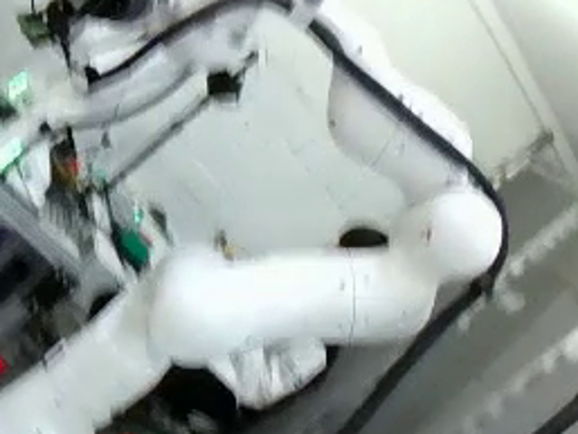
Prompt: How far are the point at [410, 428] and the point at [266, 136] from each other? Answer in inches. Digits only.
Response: 51.5

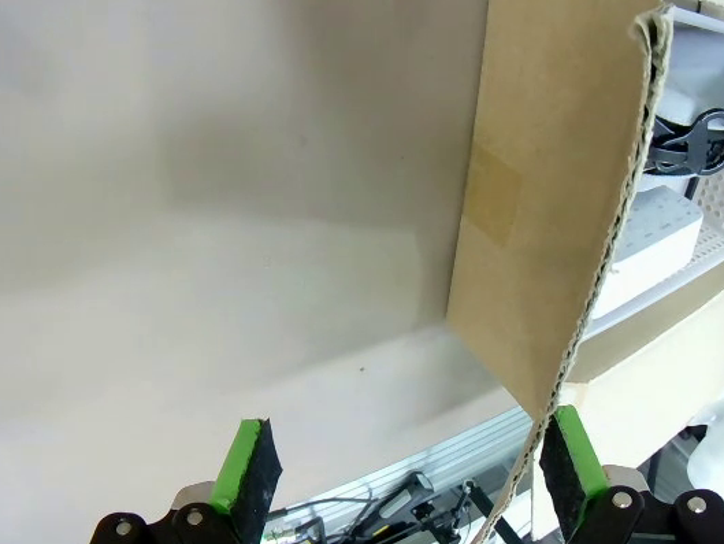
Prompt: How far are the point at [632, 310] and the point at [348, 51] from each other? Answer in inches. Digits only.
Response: 11.4

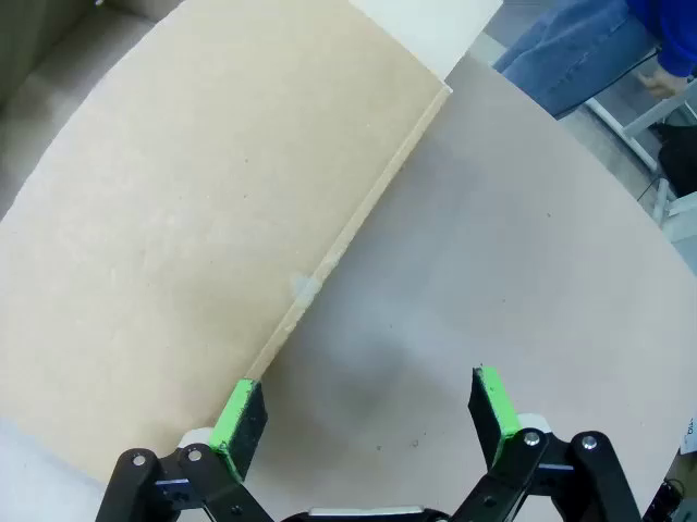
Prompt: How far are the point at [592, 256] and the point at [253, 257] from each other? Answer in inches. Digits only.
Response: 11.5

